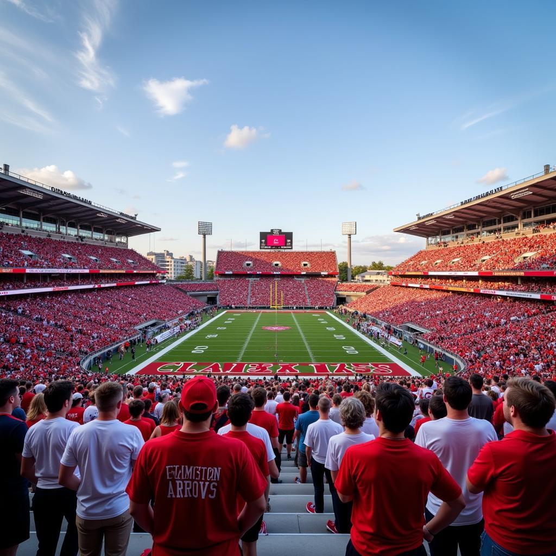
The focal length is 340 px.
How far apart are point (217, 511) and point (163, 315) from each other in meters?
40.2

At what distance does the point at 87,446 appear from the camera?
2844 millimetres

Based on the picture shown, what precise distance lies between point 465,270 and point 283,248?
1664 inches

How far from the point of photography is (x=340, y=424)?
523cm

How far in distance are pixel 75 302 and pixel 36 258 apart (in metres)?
5.13

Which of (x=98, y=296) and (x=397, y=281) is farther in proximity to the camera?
(x=397, y=281)

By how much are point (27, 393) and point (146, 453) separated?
7.05 m

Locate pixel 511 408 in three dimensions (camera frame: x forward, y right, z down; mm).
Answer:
(2391, 1657, 924)

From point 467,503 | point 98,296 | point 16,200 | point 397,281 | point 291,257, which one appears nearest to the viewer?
point 467,503

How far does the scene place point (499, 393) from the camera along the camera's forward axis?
8.06m

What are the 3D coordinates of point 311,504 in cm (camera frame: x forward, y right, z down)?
(466, 47, 314)

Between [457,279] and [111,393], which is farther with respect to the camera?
[457,279]

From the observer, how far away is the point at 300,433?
219 inches

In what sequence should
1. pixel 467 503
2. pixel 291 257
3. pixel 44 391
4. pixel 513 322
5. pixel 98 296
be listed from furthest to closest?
pixel 291 257 → pixel 98 296 → pixel 513 322 → pixel 44 391 → pixel 467 503

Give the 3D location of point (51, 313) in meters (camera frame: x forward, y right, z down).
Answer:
(27.00, -18.15, 2.81)

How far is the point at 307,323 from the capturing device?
4231 centimetres

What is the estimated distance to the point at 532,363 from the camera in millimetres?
17359

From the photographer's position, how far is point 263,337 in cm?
3350

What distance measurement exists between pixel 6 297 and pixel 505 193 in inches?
1699

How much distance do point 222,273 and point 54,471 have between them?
220 feet

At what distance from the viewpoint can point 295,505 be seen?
4734mm

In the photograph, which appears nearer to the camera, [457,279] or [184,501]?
[184,501]

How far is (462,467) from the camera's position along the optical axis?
2.83 metres
